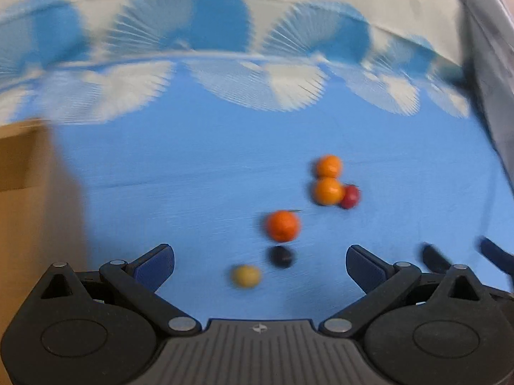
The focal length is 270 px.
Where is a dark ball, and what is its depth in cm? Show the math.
Position in the image: (280, 256)
Endpoints: (269, 256), (293, 256)
Span in the image = 293 − 269 = 24 px
Actual span ≈ 2.7 cm
Depth = focal length × actual span ÷ span in the image = 270 × 2.7 ÷ 24 = 30.4 cm
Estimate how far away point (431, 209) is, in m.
0.391
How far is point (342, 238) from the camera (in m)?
0.327
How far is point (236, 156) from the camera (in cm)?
35.6
